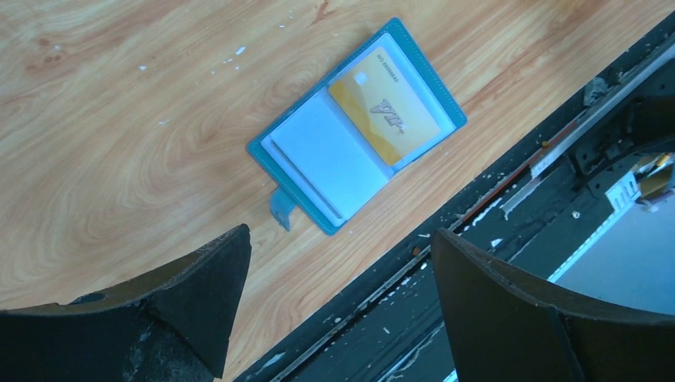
**Is it a mistake to try to cover the card holder at (x=331, y=151) with a cloth cut exactly to the outline of the yellow credit card at (x=373, y=95)?**
Yes

**With the yellow credit card at (x=373, y=95) in the right hand and the card holder at (x=331, y=151) in the left, each pinched across its width, which hand has the smaller gap between its fingers, right arm or left arm?**
Right arm

